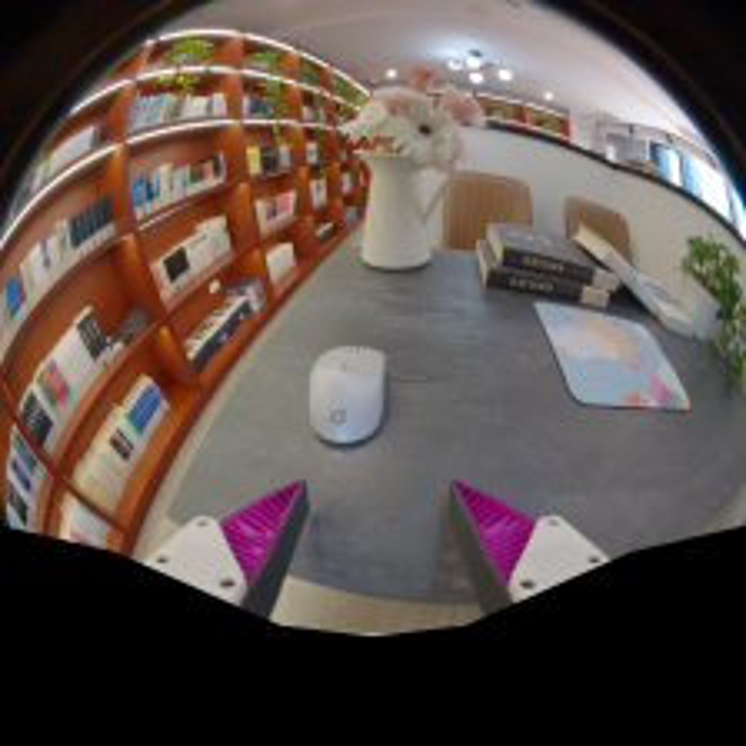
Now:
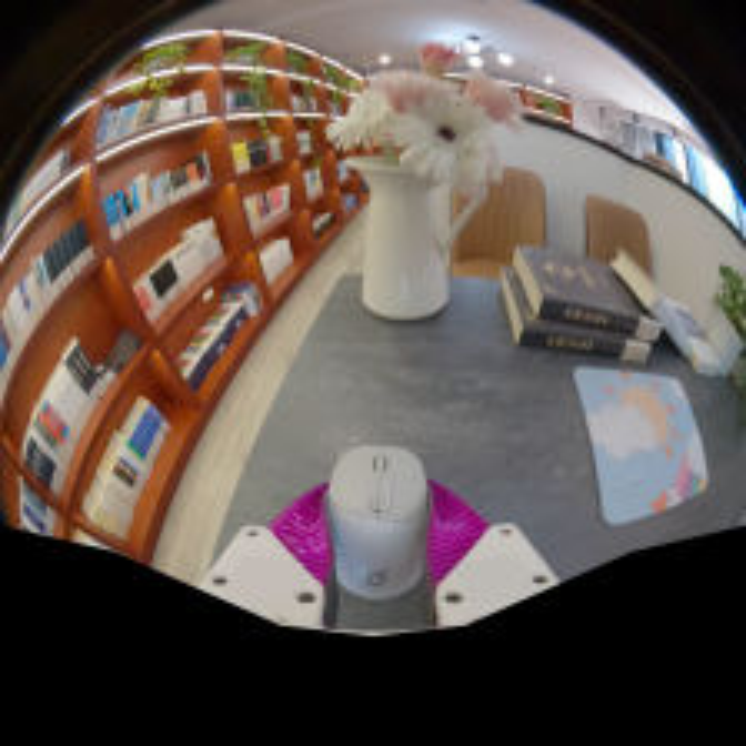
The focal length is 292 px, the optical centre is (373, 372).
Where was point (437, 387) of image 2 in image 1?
[419, 305]
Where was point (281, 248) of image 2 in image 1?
[285, 250]
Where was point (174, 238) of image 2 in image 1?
[189, 229]
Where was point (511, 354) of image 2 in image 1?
[480, 290]
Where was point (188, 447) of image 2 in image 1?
[185, 427]
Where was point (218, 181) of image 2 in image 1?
[231, 180]
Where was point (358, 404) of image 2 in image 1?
[355, 313]
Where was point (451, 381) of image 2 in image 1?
[430, 302]
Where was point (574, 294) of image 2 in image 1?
[532, 248]
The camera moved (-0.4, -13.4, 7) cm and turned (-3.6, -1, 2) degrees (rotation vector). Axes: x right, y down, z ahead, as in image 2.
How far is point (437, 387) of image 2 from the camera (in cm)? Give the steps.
In image 1: (419, 305)
Lens distortion: small
Corrected for the turn = (419, 305) rotated by (3.6, 1, -2) degrees = (422, 283)
Shift in y = 283 - 387 = -104 px
Pixels from centre = 283 - 372 = -89 px
Depth = (focal length * move down - pixels from centre * move ahead) / shift = (292 * (-13.4) - (-89) * 7) / (-104) = (-3912.8 - (-623)) / (-104) = -3289.8 / (-104) = 31.6 cm
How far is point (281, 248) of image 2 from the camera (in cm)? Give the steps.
In image 1: (285, 250)
Lens distortion: too large to triangulate
Depth by eye ≈ 201.6 cm
